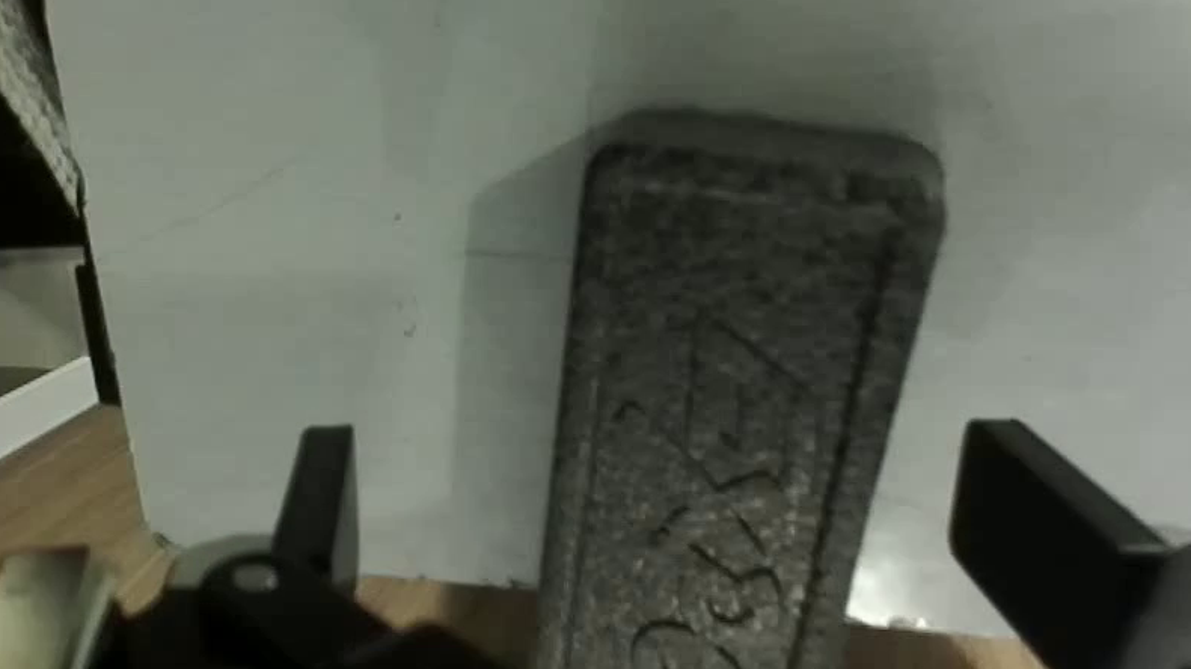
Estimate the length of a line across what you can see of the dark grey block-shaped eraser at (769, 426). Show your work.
Physical size ≈ 5.0 cm
Endpoints: (558, 403), (886, 439)
Apparent size = sqrt((886 - 558)^2 + (439 - 403)^2) = 330 px
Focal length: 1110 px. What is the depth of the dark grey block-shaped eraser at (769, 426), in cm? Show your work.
Depth = focal length * physical size / apparent size = 1110 * 5.0 / 330 = 16.8 cm
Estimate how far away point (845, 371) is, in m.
0.162
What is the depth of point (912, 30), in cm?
17.0
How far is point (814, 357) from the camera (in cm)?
16.2
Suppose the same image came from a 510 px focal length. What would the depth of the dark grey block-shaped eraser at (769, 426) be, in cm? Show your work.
Depth = focal length * physical size / apparent size = 510 * 5.0 / 330 = 7.7 cm
